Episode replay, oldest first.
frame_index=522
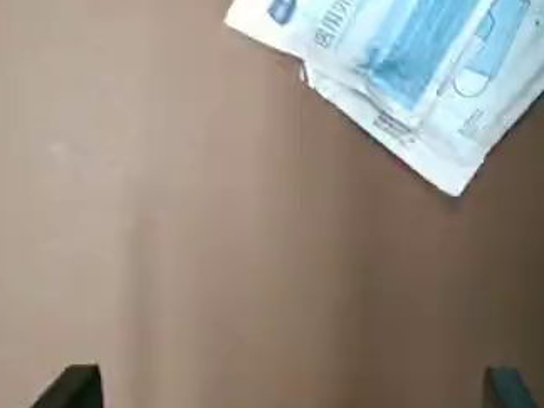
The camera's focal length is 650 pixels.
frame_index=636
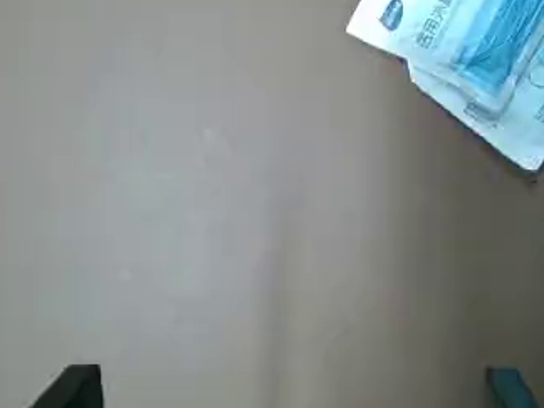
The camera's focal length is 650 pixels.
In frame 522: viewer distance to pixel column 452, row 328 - 521 mm
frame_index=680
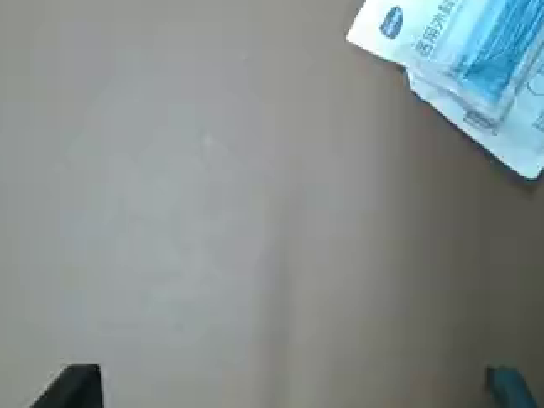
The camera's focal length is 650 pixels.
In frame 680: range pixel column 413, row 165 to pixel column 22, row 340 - 393 mm
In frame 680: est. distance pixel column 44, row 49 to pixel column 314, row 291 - 316 mm
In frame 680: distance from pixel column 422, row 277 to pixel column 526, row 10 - 250 mm
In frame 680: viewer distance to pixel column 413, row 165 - 566 mm
